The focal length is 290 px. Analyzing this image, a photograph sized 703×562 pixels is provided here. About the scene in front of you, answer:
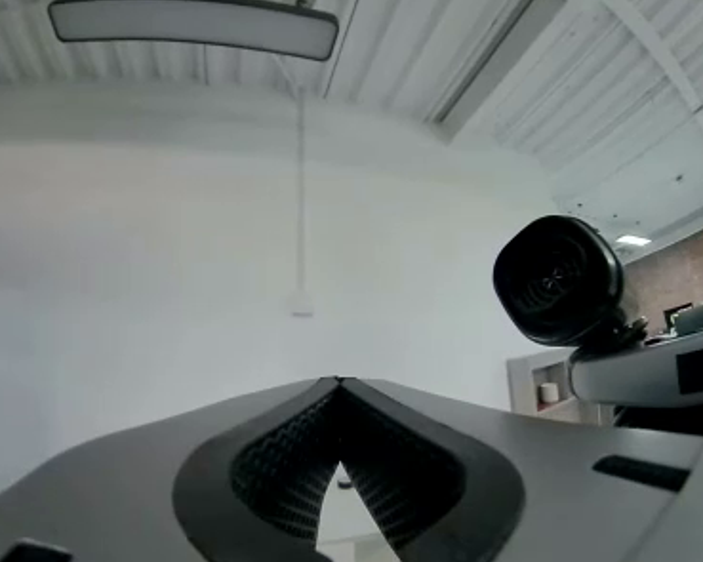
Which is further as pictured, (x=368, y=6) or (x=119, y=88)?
(x=119, y=88)

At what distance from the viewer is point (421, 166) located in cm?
159.4

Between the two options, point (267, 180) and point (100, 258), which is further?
point (267, 180)

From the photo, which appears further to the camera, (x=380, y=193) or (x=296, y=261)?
(x=380, y=193)

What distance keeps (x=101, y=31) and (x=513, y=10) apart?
1.936 metres

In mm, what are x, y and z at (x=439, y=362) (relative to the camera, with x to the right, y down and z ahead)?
(388, 370, 1262)

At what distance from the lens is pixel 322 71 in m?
1.351

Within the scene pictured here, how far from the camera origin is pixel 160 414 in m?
0.879

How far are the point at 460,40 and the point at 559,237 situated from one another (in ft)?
5.593

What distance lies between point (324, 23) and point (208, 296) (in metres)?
1.134

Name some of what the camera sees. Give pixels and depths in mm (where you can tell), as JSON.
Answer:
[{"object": "point", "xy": [341, 393]}, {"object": "dryer", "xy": [561, 282], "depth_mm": 139}]

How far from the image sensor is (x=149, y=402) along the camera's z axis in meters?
0.877

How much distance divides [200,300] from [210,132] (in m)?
0.860

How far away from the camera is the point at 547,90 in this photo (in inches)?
57.29

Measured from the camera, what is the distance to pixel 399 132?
5.351 feet

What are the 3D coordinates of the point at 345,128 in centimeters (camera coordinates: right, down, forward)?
(-2.8, -87.5, 150.1)

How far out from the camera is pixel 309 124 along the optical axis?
1.432m

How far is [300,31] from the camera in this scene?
821 mm
